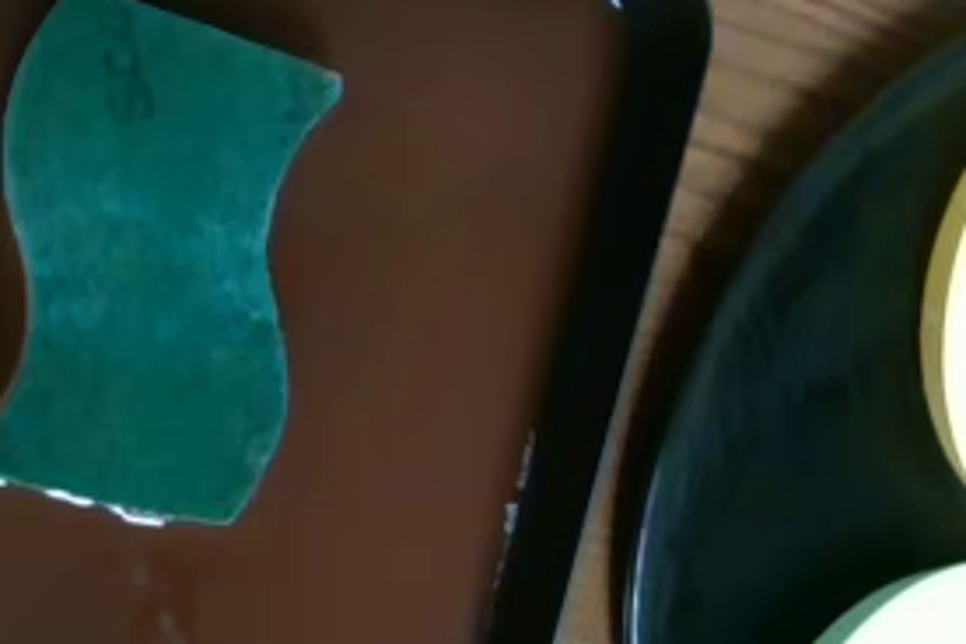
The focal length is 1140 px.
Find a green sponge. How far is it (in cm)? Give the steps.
Pixel: (162, 117)
Endpoints: (106, 506), (187, 23)
Span in pixels = √((187 − 106)² + (506 − 23)²) = 490 px
Real span ≈ 11.4 cm
Depth = focal length × real span ÷ span in pixels = 1140 × 11.4 ÷ 490 = 26.5 cm
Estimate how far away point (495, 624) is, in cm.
33.2
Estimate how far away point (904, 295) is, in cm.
36.1
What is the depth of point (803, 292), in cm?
34.9
